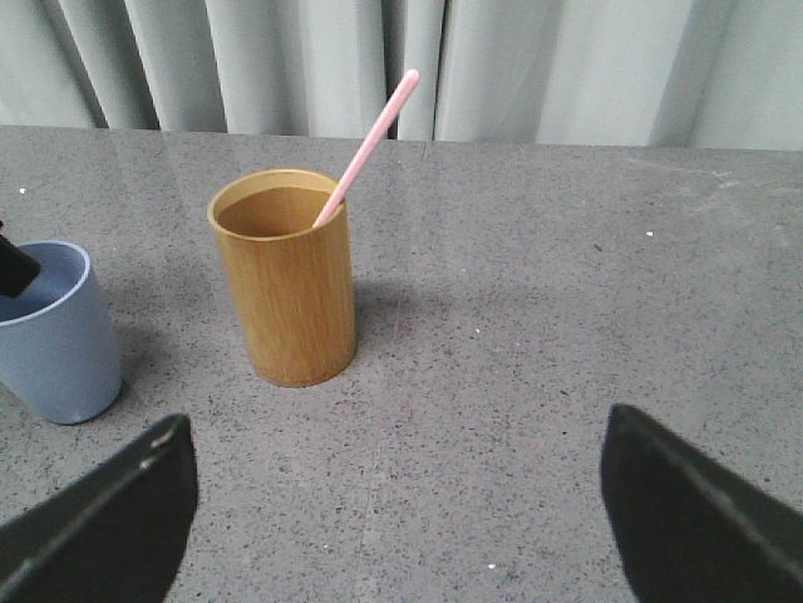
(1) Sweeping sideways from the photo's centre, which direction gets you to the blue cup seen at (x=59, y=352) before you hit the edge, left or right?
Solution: left
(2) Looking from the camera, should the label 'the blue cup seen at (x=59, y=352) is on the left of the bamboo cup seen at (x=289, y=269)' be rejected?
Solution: no
